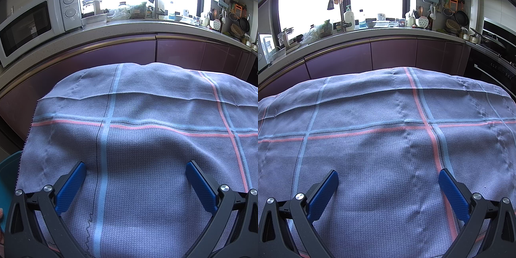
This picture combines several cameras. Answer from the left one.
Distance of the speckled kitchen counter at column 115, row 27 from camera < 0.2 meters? no
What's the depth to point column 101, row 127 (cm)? ~12.6 centimeters
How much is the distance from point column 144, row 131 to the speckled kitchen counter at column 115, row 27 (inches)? ~14.8 inches
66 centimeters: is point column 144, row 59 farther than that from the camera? no
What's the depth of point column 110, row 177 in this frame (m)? ~0.105 meters
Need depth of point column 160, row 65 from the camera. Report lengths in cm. ~19.7 centimeters
